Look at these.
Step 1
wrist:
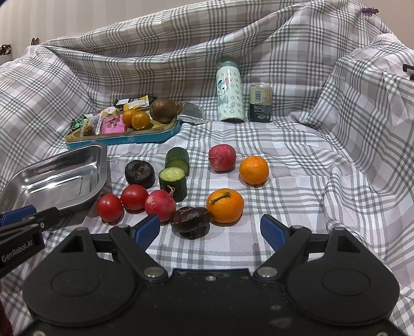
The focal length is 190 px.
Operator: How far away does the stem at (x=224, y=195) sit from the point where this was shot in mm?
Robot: 203
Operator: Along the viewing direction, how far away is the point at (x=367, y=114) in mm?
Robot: 239
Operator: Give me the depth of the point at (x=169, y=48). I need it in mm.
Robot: 455
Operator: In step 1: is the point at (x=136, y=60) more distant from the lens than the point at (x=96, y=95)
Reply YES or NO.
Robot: NO
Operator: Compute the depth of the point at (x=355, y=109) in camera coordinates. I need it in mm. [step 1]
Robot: 276
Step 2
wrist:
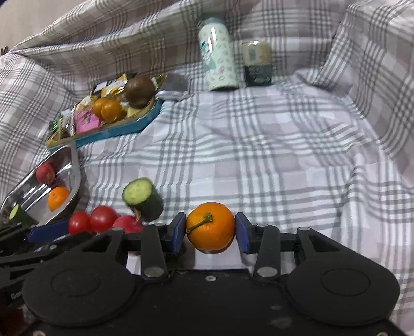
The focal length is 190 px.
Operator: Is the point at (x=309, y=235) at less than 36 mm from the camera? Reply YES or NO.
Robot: NO
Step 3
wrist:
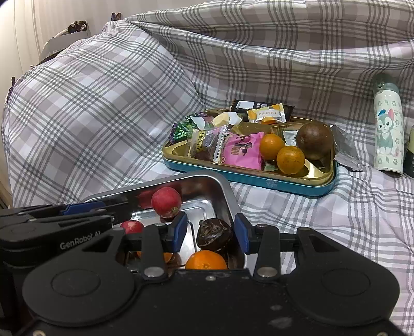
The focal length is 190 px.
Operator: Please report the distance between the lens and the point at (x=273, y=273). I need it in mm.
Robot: 55
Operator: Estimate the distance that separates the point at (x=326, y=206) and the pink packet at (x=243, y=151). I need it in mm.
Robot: 145
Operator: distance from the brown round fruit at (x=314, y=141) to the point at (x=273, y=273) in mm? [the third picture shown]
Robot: 249
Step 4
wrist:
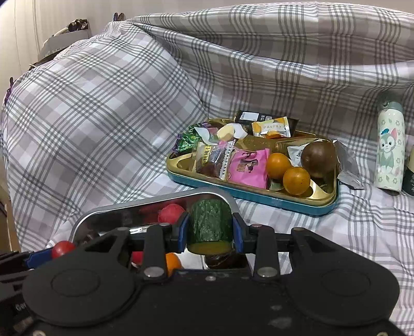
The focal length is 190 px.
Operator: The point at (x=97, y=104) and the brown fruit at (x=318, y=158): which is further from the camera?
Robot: point at (x=97, y=104)
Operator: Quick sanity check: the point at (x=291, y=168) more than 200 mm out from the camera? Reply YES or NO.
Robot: YES
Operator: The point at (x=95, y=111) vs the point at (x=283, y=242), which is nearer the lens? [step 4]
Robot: point at (x=283, y=242)
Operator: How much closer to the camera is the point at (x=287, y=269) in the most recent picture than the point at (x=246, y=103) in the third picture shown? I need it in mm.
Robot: 228
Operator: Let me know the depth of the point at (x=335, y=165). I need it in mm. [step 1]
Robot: 273
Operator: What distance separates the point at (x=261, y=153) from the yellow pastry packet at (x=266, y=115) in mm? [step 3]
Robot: 136
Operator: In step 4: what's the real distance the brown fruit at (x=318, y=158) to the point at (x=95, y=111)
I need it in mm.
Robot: 395
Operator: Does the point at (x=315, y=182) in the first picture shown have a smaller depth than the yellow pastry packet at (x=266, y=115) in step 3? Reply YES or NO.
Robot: YES
